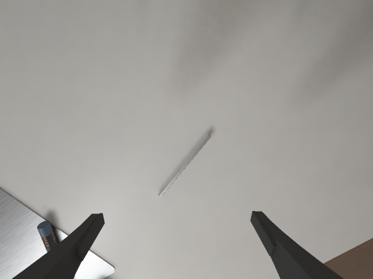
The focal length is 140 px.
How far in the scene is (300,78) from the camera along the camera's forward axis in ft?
0.38

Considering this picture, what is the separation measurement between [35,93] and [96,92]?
48 millimetres

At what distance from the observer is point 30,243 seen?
0.16 m

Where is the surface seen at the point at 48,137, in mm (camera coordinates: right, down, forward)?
(-121, -2, 123)

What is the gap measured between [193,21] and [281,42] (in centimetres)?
6.9

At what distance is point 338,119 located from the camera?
12.9 cm

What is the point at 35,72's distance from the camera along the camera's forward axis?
0.11 m

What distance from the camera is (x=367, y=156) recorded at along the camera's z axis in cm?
14.4

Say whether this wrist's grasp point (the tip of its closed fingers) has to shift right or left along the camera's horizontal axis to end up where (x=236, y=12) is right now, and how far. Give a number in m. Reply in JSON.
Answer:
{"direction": "right", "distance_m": 0.040}

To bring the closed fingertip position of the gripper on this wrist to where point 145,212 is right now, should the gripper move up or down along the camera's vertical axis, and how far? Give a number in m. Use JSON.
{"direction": "down", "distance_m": 0.032}

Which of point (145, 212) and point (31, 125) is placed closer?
point (31, 125)

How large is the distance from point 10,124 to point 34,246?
147 mm

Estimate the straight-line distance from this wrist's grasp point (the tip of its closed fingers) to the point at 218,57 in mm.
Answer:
118

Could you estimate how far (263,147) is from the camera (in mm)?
135

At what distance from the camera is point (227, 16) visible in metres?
0.10

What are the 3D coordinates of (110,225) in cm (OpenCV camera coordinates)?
(-8.6, 9.7, 15.9)

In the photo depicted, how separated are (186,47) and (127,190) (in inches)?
5.56

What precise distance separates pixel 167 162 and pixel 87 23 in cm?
12.1

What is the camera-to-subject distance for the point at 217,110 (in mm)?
122

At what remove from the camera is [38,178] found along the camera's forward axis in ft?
0.45

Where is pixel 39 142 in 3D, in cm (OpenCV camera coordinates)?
(-13.0, 0.3, 12.4)

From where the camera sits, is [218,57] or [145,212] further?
[145,212]

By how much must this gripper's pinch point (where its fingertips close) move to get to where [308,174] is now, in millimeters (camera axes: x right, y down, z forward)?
(134, -12, 60)

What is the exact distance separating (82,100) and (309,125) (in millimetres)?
200
